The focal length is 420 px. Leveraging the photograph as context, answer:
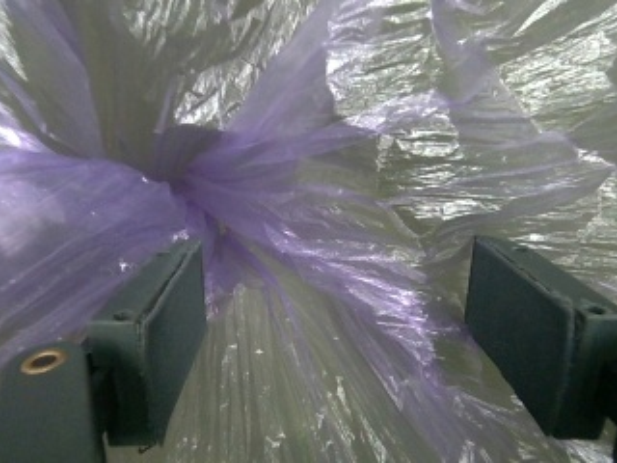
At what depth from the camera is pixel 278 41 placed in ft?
0.324

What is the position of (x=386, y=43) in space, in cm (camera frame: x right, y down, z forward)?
(1.8, -4.4, 9.8)

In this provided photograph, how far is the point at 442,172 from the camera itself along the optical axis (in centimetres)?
10.1

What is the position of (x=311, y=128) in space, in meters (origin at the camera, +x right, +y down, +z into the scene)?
(0.001, -0.024, 0.099)

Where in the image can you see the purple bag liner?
[211,182]

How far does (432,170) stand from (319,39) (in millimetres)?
41

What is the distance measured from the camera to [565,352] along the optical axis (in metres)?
0.066

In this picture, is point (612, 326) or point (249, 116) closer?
point (612, 326)

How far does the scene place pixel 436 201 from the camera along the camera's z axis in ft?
0.331

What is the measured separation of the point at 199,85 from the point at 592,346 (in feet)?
0.303

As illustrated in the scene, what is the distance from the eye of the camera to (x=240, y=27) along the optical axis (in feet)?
0.313

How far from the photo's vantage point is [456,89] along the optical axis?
100 millimetres

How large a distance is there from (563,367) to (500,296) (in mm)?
19

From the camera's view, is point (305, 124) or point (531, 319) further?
point (305, 124)

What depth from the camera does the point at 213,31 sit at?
0.309ft

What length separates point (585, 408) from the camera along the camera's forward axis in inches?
2.66

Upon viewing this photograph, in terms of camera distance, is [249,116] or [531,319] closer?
[531,319]
